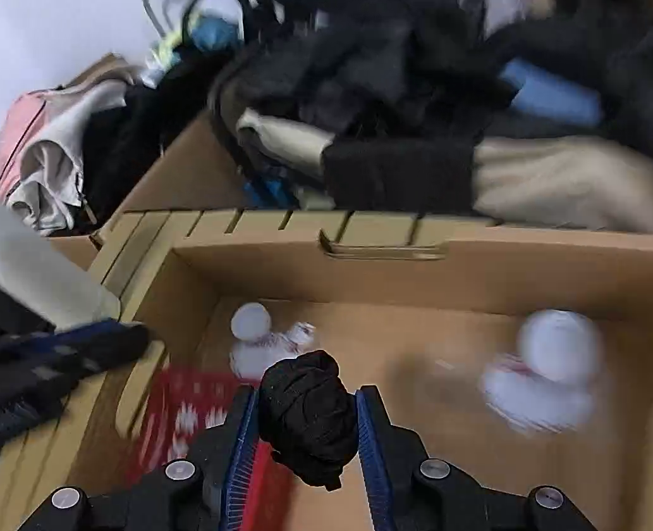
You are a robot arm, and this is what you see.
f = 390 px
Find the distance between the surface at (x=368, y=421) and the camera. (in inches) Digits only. 3.8
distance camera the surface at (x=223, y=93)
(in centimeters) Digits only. 42.7
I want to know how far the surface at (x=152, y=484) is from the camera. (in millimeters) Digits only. 66
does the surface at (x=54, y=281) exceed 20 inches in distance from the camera No
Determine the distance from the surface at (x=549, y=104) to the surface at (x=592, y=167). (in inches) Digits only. 7.4
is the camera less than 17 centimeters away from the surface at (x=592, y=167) No
